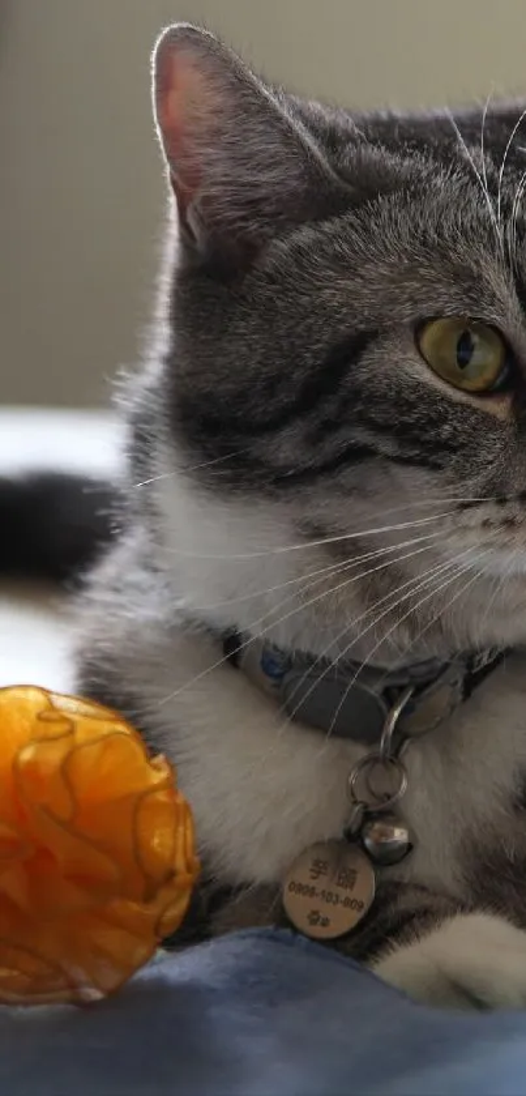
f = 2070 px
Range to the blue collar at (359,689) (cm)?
Close to 50.0 centimetres.

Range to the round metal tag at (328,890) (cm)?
Close to 47.8 centimetres.

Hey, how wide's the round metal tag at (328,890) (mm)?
Looks like 24 millimetres.

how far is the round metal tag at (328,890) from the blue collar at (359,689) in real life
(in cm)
About 5.1 centimetres.

